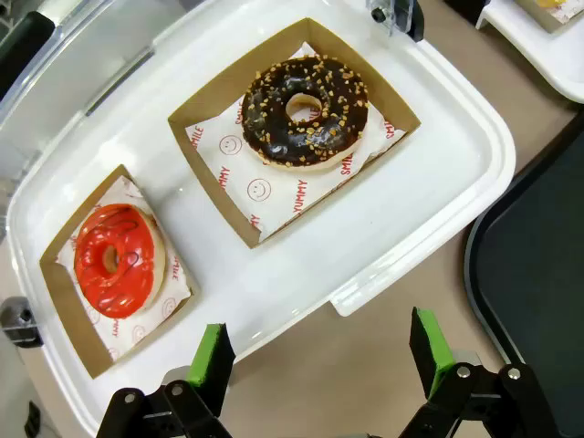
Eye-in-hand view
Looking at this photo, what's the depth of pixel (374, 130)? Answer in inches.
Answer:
Roughly 9.3 in.
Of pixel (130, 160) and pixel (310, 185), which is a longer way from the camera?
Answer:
Pixel (130, 160).
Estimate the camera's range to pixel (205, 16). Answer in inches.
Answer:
Roughly 11.0 in.
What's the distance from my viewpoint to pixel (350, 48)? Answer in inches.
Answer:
Roughly 8.7 in.
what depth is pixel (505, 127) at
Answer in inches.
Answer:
Roughly 7.9 in.
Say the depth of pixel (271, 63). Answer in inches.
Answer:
Roughly 9.9 in.
